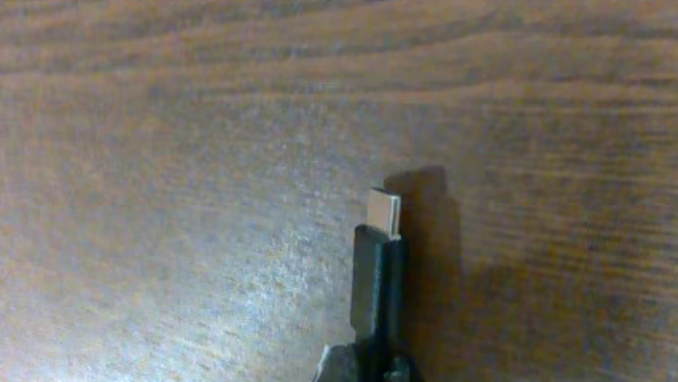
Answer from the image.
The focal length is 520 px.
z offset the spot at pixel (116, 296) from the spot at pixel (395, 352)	6.1 centimetres.
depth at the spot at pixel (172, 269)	13.4 centimetres.
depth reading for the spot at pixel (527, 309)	8.4 centimetres.
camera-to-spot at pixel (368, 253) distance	9.0 centimetres.
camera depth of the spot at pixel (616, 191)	7.2 centimetres.
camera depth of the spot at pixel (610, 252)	7.4 centimetres.
